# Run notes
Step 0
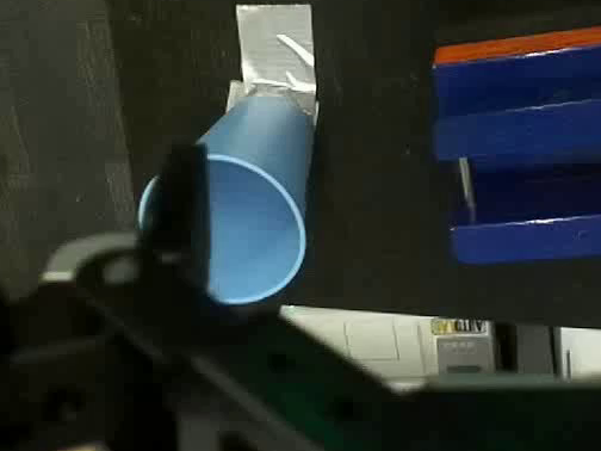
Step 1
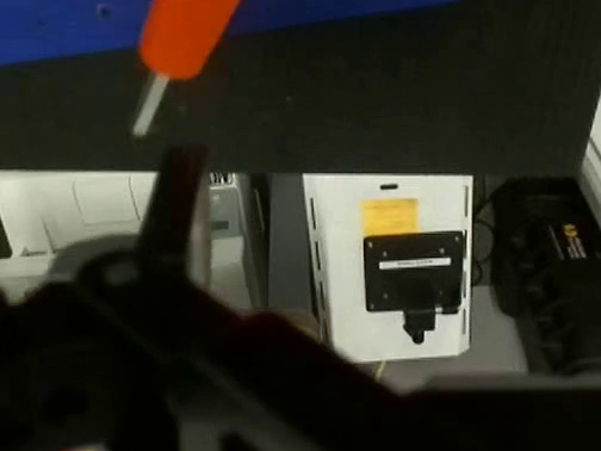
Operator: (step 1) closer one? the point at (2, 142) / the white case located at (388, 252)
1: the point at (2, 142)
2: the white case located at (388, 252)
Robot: 1
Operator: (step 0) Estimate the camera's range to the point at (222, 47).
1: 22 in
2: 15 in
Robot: 1
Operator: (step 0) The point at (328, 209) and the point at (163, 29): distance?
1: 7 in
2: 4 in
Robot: 1
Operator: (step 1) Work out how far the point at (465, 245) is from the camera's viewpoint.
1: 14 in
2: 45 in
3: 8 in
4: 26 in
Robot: 2
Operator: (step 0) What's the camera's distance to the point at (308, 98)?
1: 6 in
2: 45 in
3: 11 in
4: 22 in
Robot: 4
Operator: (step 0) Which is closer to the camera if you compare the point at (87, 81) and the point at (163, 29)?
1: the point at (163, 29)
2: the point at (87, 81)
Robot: 1
